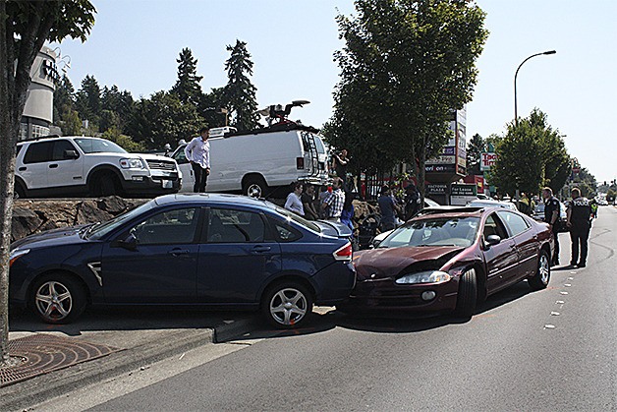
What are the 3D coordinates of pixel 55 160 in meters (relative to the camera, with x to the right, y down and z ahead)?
(-5.44, -0.97, 12.66)

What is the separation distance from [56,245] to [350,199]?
6.96m

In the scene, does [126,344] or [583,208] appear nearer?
[126,344]

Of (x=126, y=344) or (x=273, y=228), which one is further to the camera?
(x=273, y=228)

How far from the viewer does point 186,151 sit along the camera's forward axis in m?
13.2

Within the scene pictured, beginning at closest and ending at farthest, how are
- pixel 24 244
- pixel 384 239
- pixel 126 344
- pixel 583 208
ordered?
pixel 126 344
pixel 24 244
pixel 384 239
pixel 583 208

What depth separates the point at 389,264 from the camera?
25.9ft

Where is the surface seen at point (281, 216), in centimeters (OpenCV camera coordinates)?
(-35, 14, 760)

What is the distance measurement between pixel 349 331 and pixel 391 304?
0.68m

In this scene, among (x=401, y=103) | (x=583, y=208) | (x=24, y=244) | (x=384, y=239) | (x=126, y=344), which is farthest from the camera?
(x=401, y=103)

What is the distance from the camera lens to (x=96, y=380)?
528 cm

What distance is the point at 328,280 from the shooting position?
7.35 m

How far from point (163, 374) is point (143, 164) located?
8012mm

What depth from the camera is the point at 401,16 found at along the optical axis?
1659cm

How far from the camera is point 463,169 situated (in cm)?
5194

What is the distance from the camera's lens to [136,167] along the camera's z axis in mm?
12703

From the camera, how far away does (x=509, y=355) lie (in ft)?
20.0

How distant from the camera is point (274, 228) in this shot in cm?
748

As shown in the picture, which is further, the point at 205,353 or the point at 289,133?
the point at 289,133

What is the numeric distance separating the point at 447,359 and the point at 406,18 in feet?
40.8

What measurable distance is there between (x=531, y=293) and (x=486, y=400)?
5608 mm

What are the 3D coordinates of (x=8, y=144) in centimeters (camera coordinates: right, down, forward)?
(-279, -58, 547)

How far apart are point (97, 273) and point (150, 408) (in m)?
2.73
